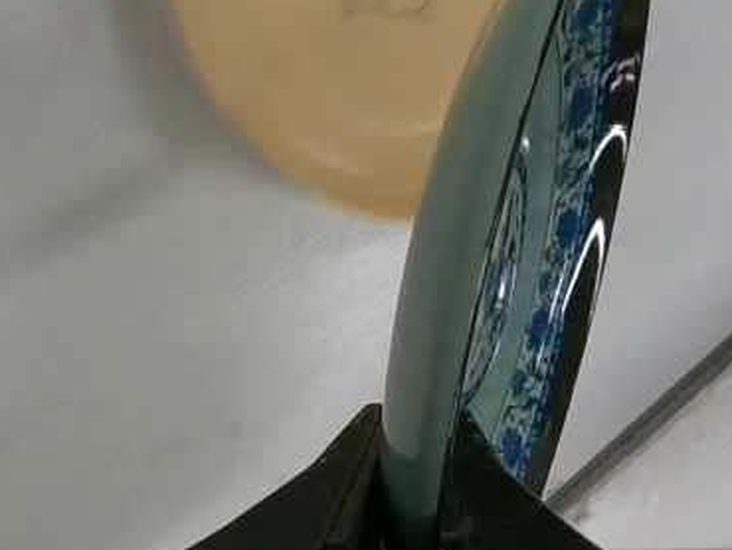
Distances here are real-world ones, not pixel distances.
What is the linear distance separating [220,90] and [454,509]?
0.207 meters

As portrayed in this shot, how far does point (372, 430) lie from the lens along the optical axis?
0.125 meters

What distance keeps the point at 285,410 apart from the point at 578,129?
211mm

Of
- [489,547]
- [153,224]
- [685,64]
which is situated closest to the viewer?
[489,547]

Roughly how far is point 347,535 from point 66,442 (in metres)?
0.252

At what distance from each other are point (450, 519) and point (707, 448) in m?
0.479

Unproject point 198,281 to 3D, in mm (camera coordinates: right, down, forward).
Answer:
(-67, 3, 322)

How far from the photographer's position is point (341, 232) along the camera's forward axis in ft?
1.140

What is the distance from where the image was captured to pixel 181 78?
305 mm

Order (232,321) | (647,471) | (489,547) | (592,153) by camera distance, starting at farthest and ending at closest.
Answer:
(647,471), (232,321), (592,153), (489,547)

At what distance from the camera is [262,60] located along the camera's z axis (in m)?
0.292

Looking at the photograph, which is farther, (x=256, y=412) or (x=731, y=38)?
(x=731, y=38)

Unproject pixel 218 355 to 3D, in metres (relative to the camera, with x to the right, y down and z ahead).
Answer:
(-0.061, 0.034, 0.331)

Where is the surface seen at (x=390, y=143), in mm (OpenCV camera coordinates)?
(11, -54, 326)

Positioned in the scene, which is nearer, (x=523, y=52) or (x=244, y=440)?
(x=523, y=52)

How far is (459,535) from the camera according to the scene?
3.19 inches

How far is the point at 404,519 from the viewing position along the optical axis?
3.49 inches

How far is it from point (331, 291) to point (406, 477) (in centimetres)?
26.4

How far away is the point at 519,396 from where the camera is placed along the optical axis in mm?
176

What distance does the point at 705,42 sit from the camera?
433 mm

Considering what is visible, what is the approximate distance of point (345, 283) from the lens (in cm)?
35.3

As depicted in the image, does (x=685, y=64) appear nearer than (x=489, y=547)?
No

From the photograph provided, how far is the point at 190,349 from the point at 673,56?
302mm
